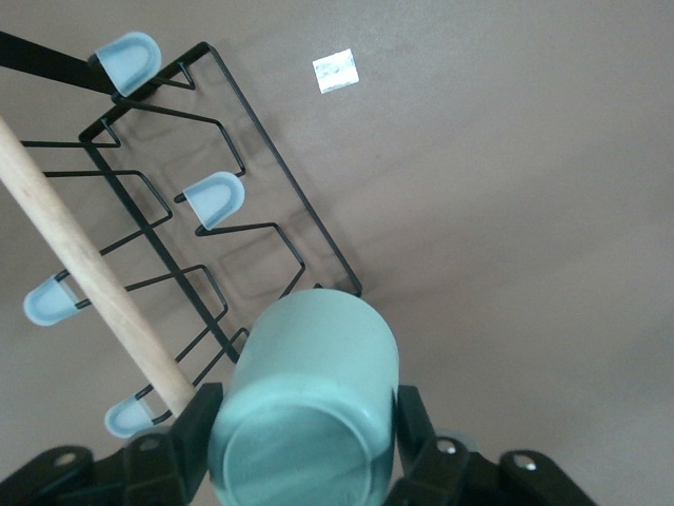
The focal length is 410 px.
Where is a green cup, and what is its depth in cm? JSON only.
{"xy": [305, 407], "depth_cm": 12.4}
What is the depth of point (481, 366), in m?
0.344
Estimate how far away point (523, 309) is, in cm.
33.0
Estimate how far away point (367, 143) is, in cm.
31.3
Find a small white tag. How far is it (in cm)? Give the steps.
Position in the image: (337, 72)
Edges: (315, 78), (355, 64)
Apparent size = √((355 − 315)² + (78 − 64)²) = 42 px
Physical size ≈ 3.1 cm
Depth = focal length × physical size ÷ apparent size = 410 × 3.1 ÷ 42 = 30.3 cm
